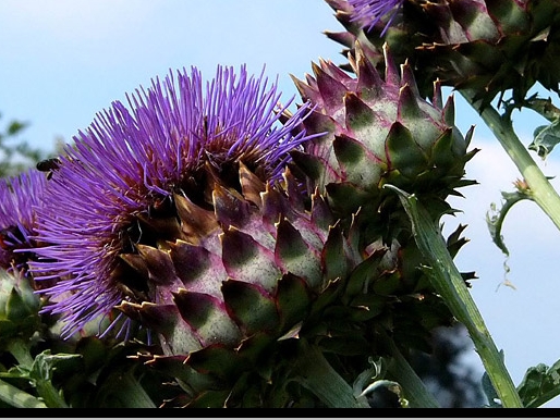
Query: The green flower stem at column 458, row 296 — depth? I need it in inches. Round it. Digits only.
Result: 14
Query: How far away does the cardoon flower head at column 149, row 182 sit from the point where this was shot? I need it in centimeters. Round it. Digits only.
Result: 40
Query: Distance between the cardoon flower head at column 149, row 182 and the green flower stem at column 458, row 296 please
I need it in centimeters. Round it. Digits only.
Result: 9
